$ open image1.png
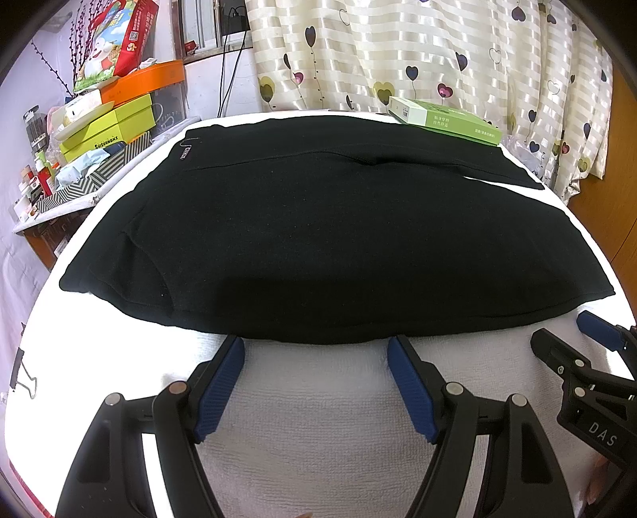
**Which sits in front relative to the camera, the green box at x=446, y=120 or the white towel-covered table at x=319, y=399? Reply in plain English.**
Between the green box at x=446, y=120 and the white towel-covered table at x=319, y=399, the lens is nearest to the white towel-covered table.

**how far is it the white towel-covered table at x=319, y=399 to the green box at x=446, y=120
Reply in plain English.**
Between the white towel-covered table at x=319, y=399 and the green box at x=446, y=120, the distance is 511 millimetres.

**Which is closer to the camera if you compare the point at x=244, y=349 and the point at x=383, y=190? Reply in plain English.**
Between the point at x=244, y=349 and the point at x=383, y=190, the lens is nearest to the point at x=244, y=349.

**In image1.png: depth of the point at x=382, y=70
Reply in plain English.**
The camera sees the point at x=382, y=70 at a depth of 472 millimetres.

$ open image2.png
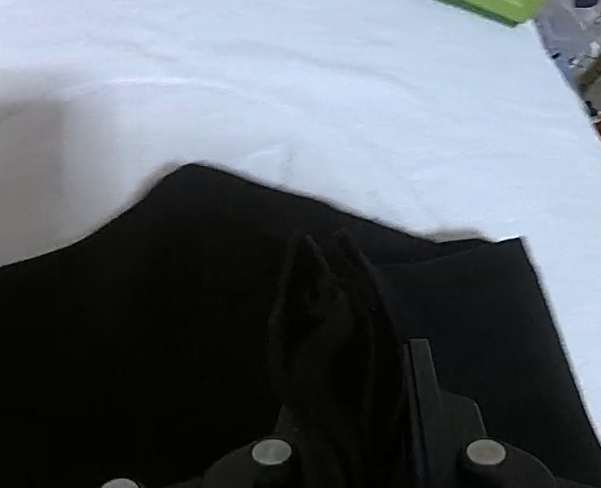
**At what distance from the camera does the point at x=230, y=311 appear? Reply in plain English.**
In camera coordinates, the point at x=230, y=311 has a depth of 151 millimetres.

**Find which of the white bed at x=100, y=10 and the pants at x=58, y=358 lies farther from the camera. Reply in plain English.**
Comparing the pants at x=58, y=358 and the white bed at x=100, y=10, the more distant object is the white bed.

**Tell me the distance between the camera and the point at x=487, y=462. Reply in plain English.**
The distance between the lens and the point at x=487, y=462 is 69 millimetres.

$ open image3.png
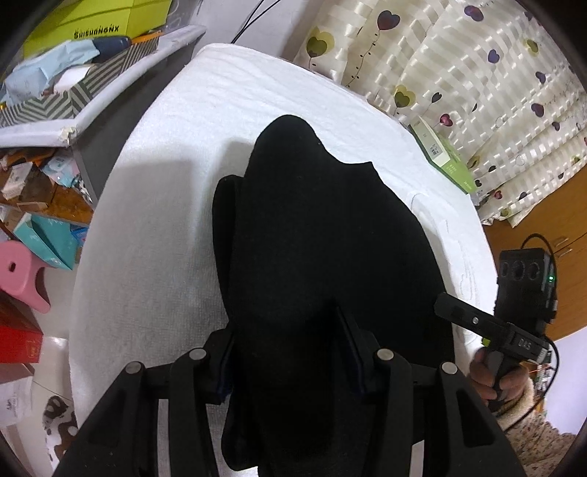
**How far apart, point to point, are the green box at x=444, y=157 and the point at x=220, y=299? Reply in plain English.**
Measured point to point, the green box at x=444, y=157 and the point at x=220, y=299 are 517 millimetres apart.

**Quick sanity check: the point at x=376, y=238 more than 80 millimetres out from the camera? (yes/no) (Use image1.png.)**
Yes

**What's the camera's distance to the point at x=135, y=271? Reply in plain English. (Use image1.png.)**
From the lens, the point at x=135, y=271 is about 132 millimetres away.

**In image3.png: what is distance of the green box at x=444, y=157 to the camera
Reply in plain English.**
Judging by eye, the green box at x=444, y=157 is 379 millimetres from the camera.

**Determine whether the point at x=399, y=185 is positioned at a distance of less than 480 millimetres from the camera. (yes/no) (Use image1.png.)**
Yes

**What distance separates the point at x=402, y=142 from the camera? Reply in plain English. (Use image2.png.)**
The camera is separated from the point at x=402, y=142 by 241 millimetres.

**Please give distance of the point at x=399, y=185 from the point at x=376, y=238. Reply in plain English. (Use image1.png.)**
A string stretched from the point at x=399, y=185 to the point at x=376, y=238 would measure 85 millimetres.

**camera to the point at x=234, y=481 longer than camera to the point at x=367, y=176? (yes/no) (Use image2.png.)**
No

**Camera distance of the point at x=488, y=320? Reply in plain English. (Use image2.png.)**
The point at x=488, y=320 has a depth from the camera of 198 millimetres.

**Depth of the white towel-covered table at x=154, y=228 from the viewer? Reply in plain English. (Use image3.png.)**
The z-distance from the camera to the white towel-covered table at x=154, y=228 is 115 millimetres.

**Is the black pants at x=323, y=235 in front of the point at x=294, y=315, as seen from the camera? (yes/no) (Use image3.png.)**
No

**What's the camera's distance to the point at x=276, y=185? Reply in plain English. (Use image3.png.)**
The distance between the lens and the point at x=276, y=185 is 94 millimetres.

